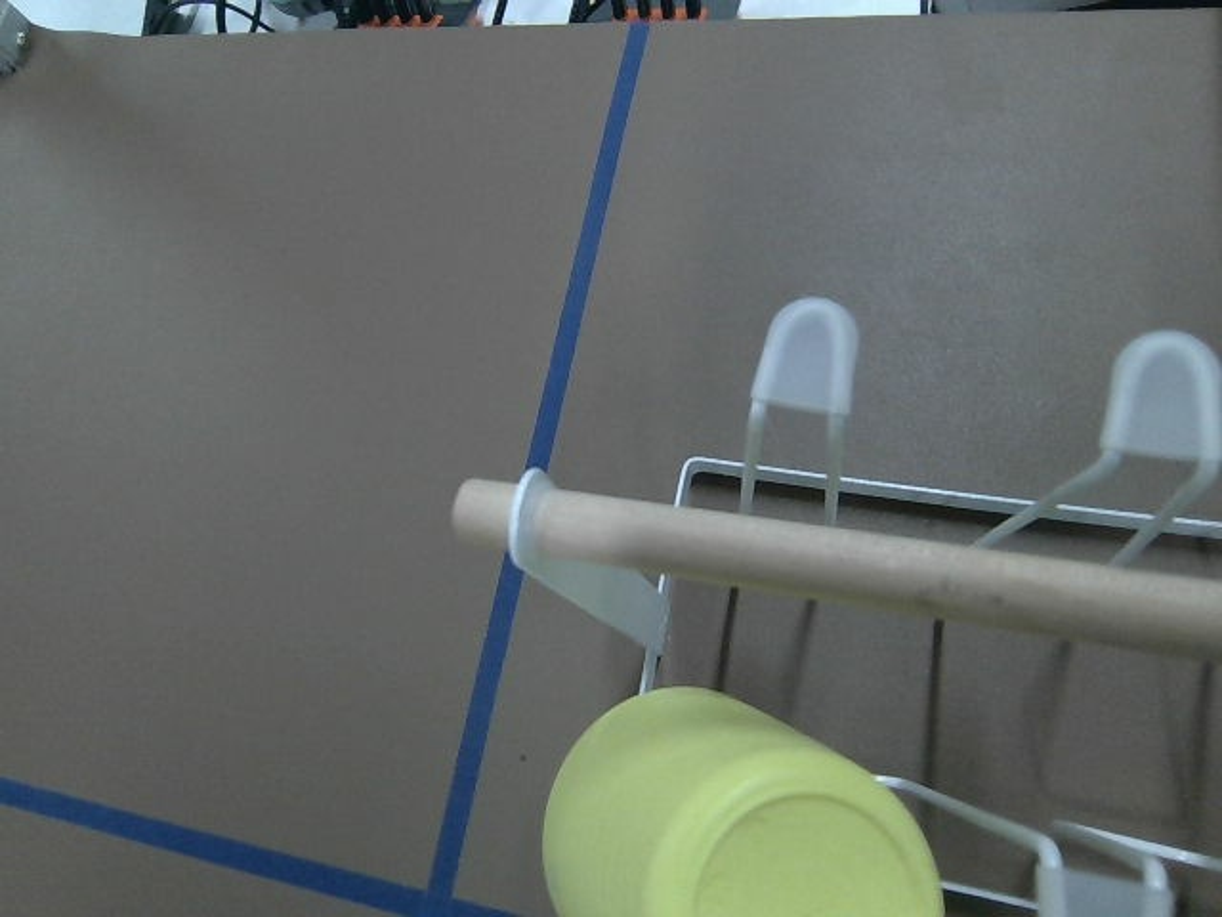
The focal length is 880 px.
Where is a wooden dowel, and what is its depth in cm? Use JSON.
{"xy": [1072, 600], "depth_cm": 14.4}
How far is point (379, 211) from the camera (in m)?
0.430
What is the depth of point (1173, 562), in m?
0.301
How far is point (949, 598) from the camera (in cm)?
14.9
